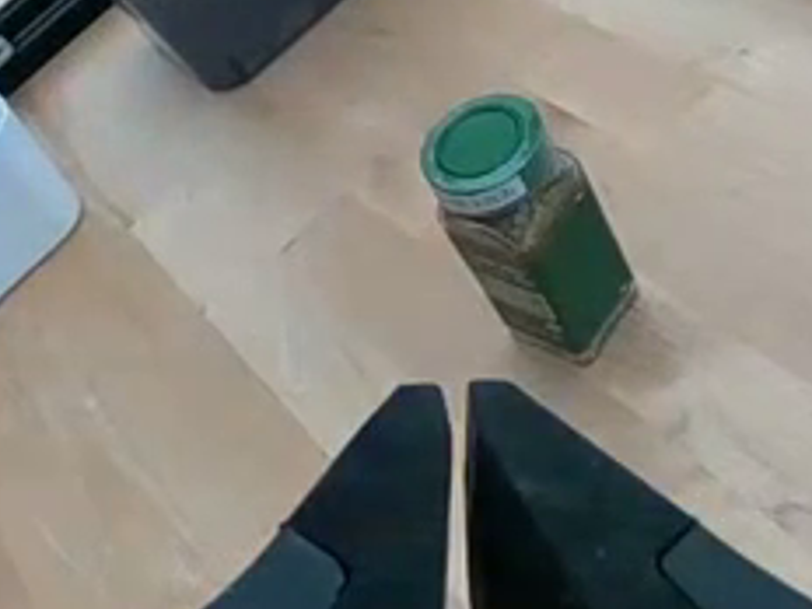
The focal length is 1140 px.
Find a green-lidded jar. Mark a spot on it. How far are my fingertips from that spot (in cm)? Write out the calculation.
Where the fingertips would meet: at (450, 426), depth: about 10.9 cm
Green-lidded jar: at (519, 208), depth: about 37.9 cm
Ahead = object depth - fingertip depth = 37.9 - 10.9 = 27.0 cm
Right of the fingertips: about 4.9 cm
Down from the fingertips: about -2.7 cm
Total distance = sqrt(ahead^2 + right^2 + down^2) = sqrt(27.0^2 + 4.9^2 + (-2.7)^2) = 27.6 cm
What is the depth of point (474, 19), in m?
0.599
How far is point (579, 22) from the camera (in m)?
0.560
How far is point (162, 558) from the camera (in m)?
0.477
